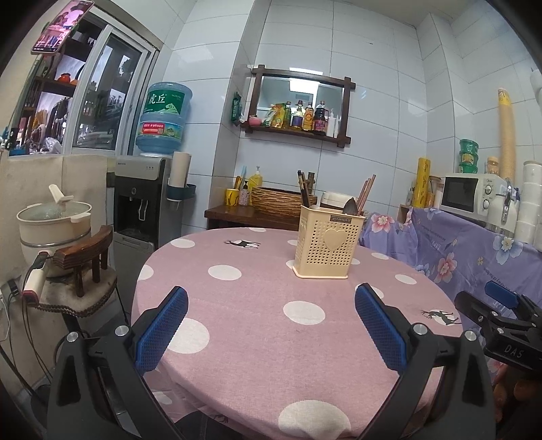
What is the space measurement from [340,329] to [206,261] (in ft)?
1.063

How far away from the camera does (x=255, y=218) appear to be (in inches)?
40.89

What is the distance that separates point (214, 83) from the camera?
0.965 meters

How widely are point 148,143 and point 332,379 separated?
1114 millimetres

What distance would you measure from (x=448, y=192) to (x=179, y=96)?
1.608 meters

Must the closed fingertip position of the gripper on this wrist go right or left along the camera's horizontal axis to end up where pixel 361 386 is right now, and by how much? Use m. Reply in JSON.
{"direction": "right", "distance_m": 0.105}

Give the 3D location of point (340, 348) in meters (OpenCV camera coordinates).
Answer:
(0.094, 0.167, 0.240)

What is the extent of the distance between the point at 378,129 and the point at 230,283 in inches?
59.74

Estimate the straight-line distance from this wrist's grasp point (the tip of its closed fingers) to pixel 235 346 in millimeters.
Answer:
157

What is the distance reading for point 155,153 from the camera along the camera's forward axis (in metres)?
0.892

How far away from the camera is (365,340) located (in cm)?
25.6

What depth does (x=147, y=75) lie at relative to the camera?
839mm

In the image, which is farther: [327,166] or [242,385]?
[327,166]

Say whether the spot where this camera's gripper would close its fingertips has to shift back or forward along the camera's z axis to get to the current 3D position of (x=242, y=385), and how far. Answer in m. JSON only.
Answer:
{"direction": "forward", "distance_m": 0.038}

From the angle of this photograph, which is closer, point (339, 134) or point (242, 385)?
point (242, 385)

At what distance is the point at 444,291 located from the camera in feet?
2.209

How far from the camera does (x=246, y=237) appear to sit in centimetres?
69.6

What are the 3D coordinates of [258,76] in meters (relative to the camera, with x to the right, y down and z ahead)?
(-0.095, -1.134, 1.260)

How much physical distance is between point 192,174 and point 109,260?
706mm

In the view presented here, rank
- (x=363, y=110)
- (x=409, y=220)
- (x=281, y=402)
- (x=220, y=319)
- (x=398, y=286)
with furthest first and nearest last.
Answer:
(x=363, y=110) → (x=409, y=220) → (x=398, y=286) → (x=220, y=319) → (x=281, y=402)

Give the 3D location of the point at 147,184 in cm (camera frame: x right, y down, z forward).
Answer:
(-57.7, -19.7, 83.2)

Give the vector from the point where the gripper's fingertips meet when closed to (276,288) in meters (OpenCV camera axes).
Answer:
(0.010, 0.085, 0.262)

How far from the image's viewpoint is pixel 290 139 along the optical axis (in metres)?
1.380

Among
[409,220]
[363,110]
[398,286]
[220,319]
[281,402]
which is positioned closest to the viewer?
[281,402]

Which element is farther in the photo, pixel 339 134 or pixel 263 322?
pixel 339 134

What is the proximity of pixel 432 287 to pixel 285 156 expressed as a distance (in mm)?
1228

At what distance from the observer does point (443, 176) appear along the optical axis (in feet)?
3.452
